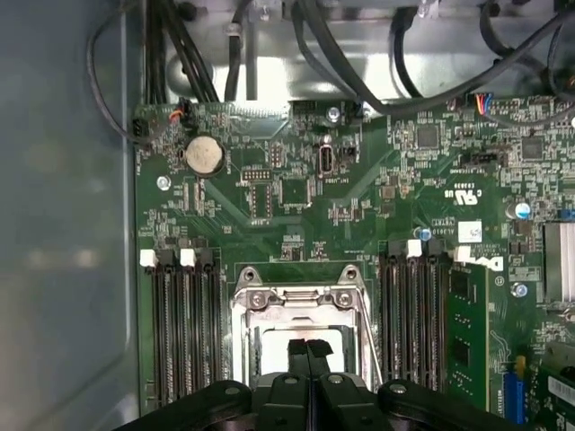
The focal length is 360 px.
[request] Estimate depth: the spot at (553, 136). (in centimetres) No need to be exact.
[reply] 20 cm
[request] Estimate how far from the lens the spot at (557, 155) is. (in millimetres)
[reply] 196 mm
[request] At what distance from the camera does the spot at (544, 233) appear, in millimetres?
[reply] 195 mm
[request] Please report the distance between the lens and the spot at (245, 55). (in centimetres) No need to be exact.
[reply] 21 cm
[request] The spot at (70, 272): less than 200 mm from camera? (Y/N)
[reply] Y
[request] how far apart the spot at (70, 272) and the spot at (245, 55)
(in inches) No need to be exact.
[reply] 6 in
